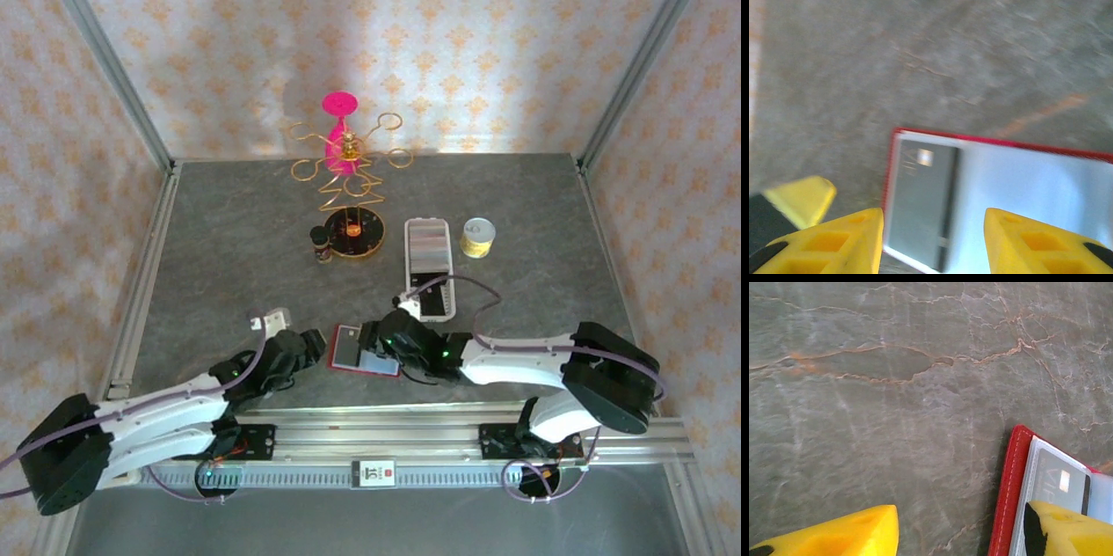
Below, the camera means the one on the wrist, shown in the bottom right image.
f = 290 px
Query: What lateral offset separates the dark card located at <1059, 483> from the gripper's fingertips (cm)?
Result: 5.5 centimetres right
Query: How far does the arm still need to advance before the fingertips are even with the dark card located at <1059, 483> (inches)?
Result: 2.2 inches
